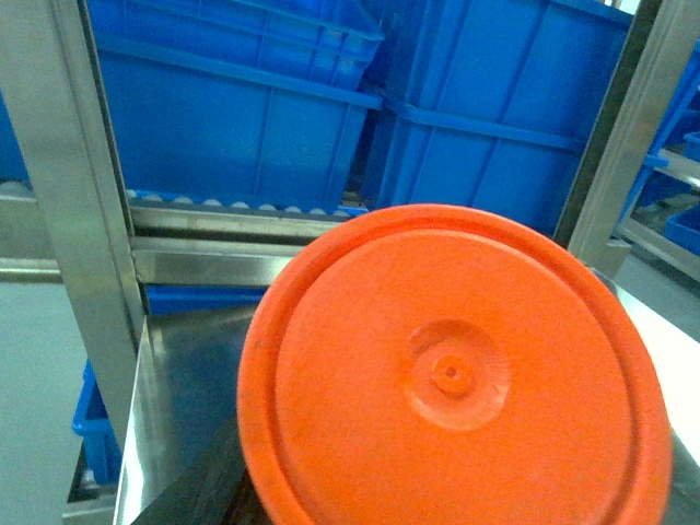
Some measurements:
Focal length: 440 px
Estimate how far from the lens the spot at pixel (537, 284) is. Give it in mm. Roughly 67 mm from the viewpoint.
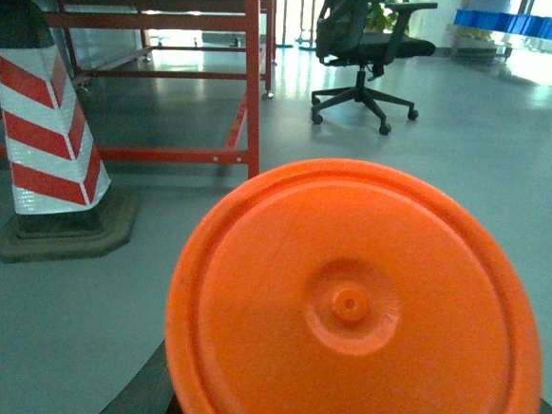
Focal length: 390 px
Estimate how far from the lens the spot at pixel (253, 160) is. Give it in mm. Roughly 1338 mm from the viewpoint.
